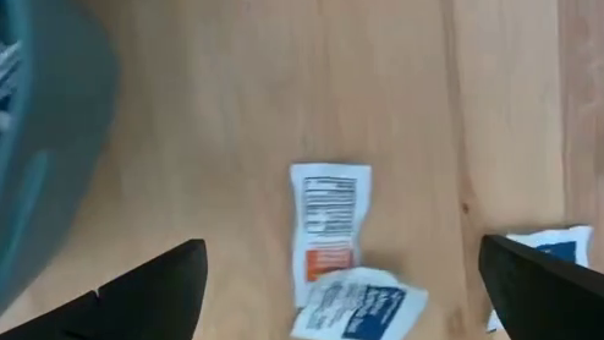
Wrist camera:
**Calculate the distance from the spot at pixel (248, 186) to the spot at pixel (319, 50). Use millimetres. Answer in a sentence.**
Measured in 3D, the distance from the spot at pixel (248, 186) to the spot at pixel (319, 50) is 61 millimeters.

**camera to the spot at pixel (424, 259) distance pls
Use millimetres. Answer in a sentence.**
Measured from the camera, the spot at pixel (424, 259) is 174 millimeters away.

**the depth at the spot at pixel (214, 270)? Use millimetres. Answer in a sentence.**
From the viewpoint of this photo, the spot at pixel (214, 270) is 172 millimeters away.

